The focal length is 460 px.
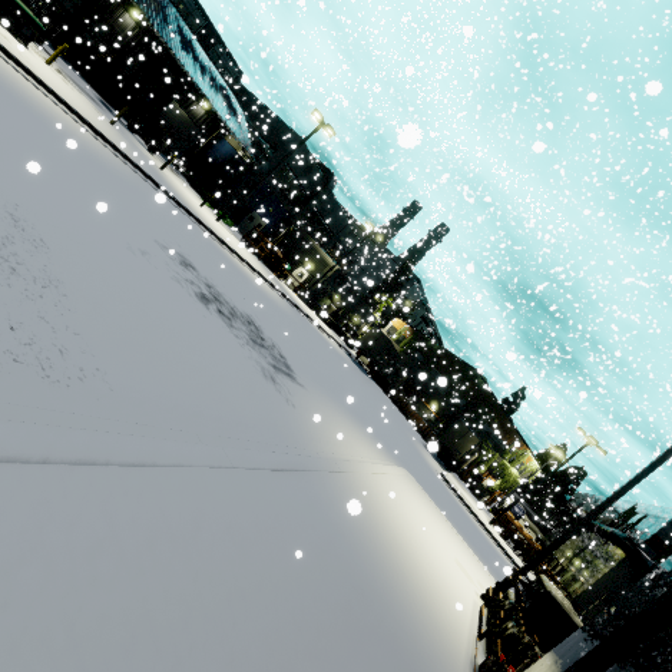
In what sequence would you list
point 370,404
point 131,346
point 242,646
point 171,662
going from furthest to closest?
point 370,404 → point 131,346 → point 242,646 → point 171,662

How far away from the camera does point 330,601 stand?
5.81 m

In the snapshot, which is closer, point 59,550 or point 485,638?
point 59,550

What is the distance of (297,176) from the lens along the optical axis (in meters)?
43.5

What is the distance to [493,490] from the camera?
5450 cm

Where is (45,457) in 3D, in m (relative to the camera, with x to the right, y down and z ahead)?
(-2.20, 0.91, 3.35)

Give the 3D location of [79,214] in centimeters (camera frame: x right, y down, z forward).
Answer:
(-527, -250, 882)

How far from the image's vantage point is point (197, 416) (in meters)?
6.91

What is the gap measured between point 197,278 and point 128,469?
408 inches

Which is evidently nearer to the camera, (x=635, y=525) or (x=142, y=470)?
(x=142, y=470)

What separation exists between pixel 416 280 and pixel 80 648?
3112 inches

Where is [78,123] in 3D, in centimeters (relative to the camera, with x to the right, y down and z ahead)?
(-950, -779, 1559)

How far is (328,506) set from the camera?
8235mm

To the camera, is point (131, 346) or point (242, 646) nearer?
point (242, 646)

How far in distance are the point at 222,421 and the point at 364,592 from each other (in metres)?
3.27

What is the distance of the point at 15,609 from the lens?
8.22 ft

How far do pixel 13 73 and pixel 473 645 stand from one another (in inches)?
750

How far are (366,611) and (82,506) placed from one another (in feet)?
14.9

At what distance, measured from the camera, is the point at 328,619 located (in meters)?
5.47

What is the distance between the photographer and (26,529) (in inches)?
113

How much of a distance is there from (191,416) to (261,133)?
41.0 metres

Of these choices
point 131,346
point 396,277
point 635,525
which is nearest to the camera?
point 131,346

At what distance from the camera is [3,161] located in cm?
741
